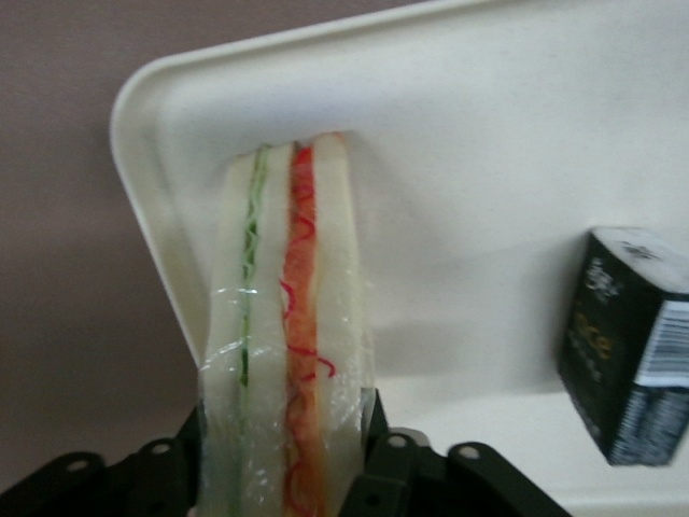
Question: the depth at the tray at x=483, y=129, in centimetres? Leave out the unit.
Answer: 15.8

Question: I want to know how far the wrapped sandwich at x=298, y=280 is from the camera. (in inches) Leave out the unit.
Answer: 5.3

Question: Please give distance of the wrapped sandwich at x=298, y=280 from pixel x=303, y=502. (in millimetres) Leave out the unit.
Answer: 64

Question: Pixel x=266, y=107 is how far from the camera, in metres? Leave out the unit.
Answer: 0.162

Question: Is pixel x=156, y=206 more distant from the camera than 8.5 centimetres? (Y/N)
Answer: Y

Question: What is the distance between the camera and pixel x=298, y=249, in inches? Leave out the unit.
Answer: 5.5

